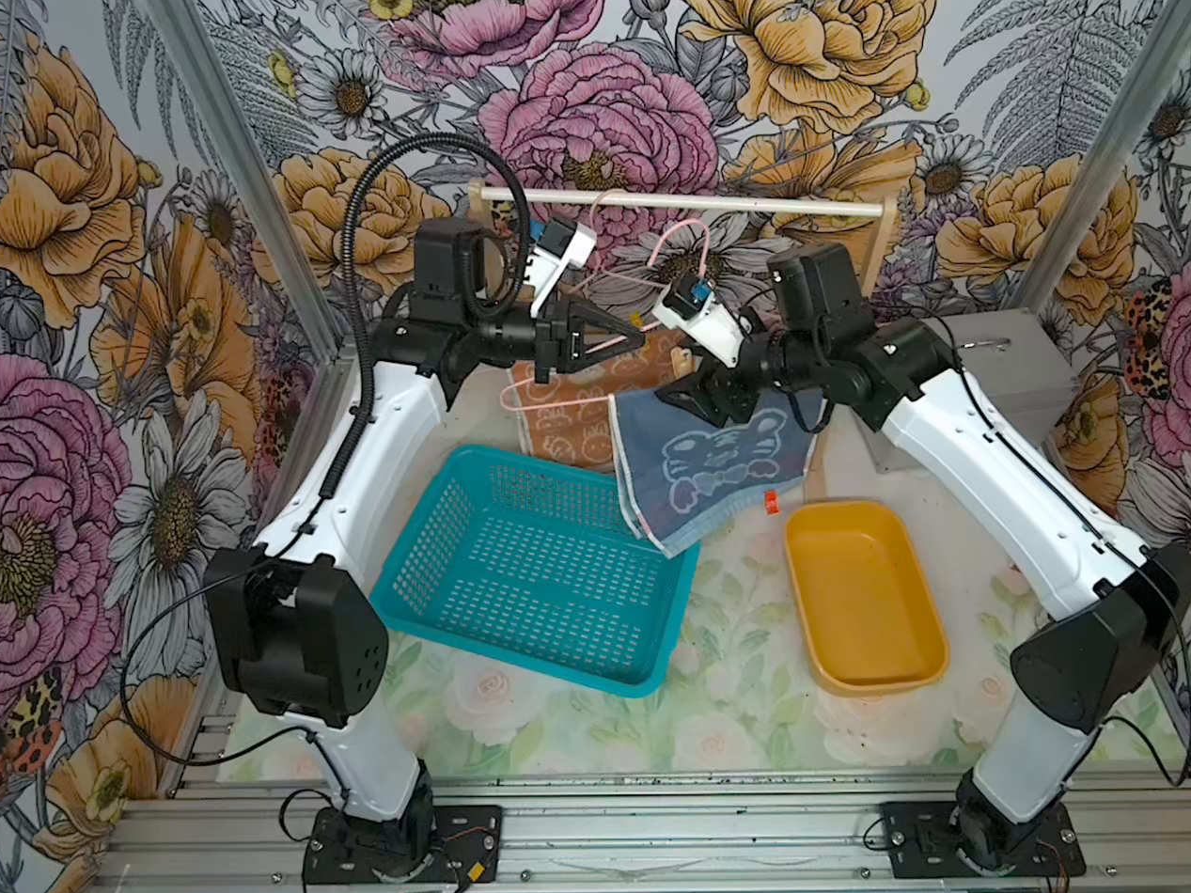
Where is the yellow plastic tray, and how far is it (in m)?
(868, 605), 0.923 m
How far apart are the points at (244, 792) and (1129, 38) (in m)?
1.388
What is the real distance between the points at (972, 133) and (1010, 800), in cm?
82.1
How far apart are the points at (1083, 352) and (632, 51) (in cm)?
79.1
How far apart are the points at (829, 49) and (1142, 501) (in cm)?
72.4
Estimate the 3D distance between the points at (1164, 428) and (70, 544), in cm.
126.1
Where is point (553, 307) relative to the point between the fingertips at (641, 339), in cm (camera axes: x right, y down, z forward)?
-8.1, -2.6, -3.5
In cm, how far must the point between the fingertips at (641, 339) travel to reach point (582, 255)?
10.2
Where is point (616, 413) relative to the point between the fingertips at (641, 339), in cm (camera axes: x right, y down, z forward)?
-2.7, 7.2, 7.6
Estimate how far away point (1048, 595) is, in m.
0.481
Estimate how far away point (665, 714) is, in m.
0.844
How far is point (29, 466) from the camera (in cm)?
66.0
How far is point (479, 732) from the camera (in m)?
0.827
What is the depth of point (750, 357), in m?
0.655
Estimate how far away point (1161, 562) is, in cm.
45.8
